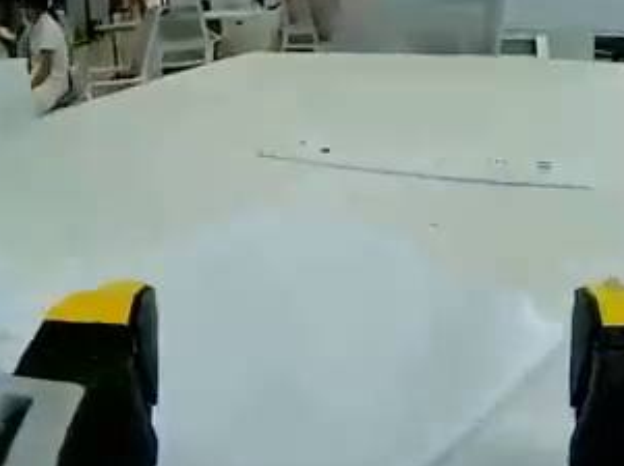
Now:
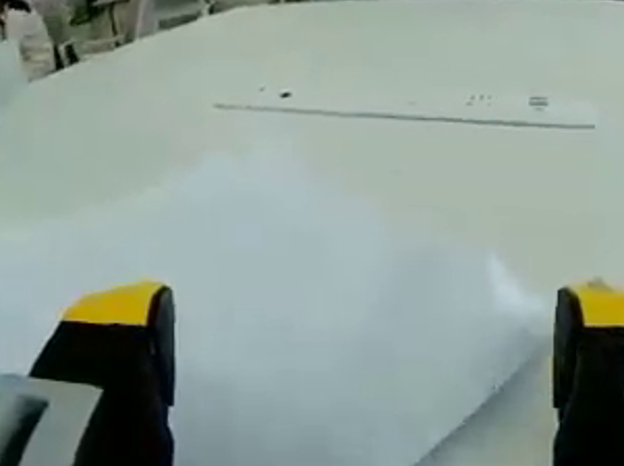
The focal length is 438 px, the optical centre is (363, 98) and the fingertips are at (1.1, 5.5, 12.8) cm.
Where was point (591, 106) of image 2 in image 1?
[595, 167]
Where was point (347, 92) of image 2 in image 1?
[372, 148]
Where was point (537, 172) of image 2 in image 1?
[547, 226]
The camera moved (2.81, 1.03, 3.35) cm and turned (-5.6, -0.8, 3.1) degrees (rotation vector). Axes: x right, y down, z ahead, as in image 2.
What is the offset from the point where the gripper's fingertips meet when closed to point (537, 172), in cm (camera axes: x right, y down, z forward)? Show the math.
Match in image 1: (547, 226)
Lens distortion: too large to triangulate
Estimated depth ~ 21.6 cm
Right of the camera ~ 9.2 cm
Down from the camera ~ 3.9 cm
Offset = (right, down, depth) - fingertips = (9.2, 3.9, 21.6) - (1.1, 5.5, 12.8) = (8.1, -1.6, 8.8) cm
Between the fingers? no
